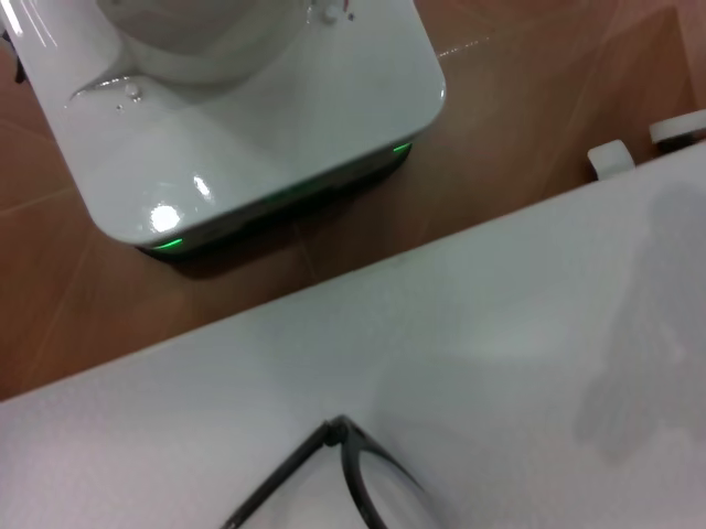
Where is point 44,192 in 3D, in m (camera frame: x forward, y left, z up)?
(0.707, 0.331, 0.078)

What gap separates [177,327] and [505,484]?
56.8 centimetres

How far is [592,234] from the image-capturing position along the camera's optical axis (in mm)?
213

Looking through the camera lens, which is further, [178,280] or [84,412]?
[178,280]

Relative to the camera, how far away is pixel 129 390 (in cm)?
19.7

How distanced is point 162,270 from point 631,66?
2.047ft

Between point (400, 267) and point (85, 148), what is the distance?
459mm

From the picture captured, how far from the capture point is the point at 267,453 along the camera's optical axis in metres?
0.203

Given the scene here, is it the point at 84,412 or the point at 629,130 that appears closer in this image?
the point at 84,412

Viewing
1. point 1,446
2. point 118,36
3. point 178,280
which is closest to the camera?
point 1,446

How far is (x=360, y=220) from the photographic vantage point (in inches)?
30.73

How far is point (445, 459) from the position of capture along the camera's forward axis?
0.210 metres

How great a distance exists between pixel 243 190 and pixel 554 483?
44.6cm

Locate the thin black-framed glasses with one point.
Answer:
(352, 467)

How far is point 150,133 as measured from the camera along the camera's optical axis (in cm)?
58.7

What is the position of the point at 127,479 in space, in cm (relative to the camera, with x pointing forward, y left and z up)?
(19.7, 6.8, -6.3)

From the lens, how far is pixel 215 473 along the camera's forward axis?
20.1 centimetres

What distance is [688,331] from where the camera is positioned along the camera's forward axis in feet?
0.717
